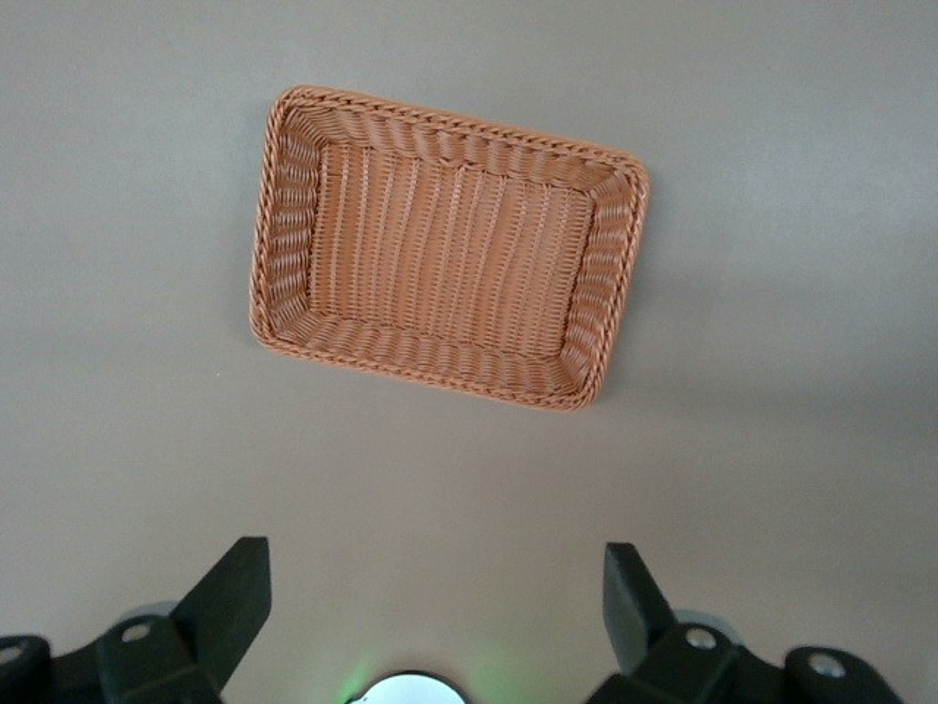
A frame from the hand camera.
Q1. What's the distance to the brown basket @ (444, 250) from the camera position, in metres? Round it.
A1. 0.58 metres

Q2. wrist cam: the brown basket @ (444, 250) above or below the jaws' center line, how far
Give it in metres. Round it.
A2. up by 0.14 metres

